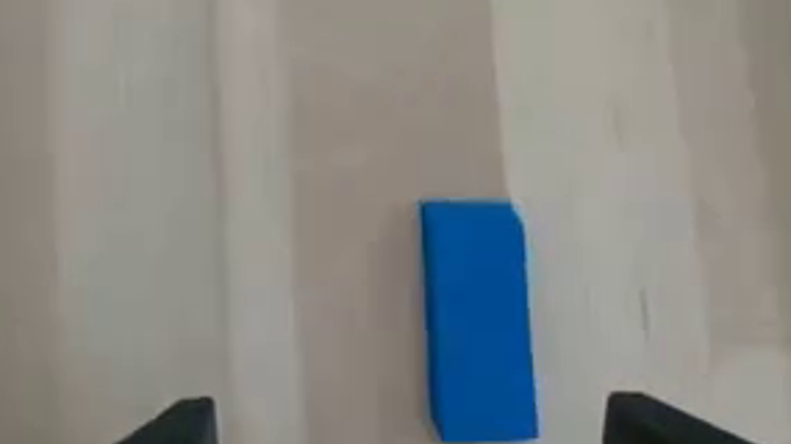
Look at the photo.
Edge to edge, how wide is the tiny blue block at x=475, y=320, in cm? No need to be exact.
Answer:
Maybe 2 cm.
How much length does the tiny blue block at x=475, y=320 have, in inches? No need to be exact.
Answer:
It's about 2 in long.
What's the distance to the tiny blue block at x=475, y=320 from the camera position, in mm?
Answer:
Depth: 165 mm.
